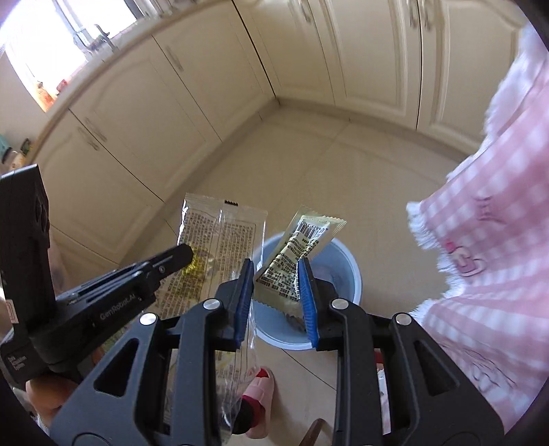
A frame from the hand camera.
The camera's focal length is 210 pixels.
- In this picture, how far from the camera is pixel (448, 168)?
a. 0.345 metres
b. 0.652 metres
- b
- Which is farther out, pixel (277, 184) or pixel (284, 110)?
a. pixel (277, 184)
b. pixel (284, 110)
- b
- What depth does the camera see pixel (366, 134) at?
a. 3.695 metres
b. 1.803 metres
c. 7.573 metres
d. 0.880 metres
- d
- Please tell me the depth of pixel (401, 88) as seen from the camera.
a. 1.251 metres
b. 1.821 metres
c. 0.859 metres
d. 0.590 metres
- d
- need distance pixel (366, 134) to pixel (401, 88)
a. 0.310 metres
b. 0.531 metres
c. 1.556 metres
d. 0.909 metres
- a
- For my depth test, please say which of pixel (215, 72) and pixel (229, 332) is the farther object.
a. pixel (215, 72)
b. pixel (229, 332)
- a
- How long would a straight line from pixel (215, 72) to pixel (229, 332) be?
a. 1.820 metres
b. 1.060 metres
c. 3.125 metres
- b
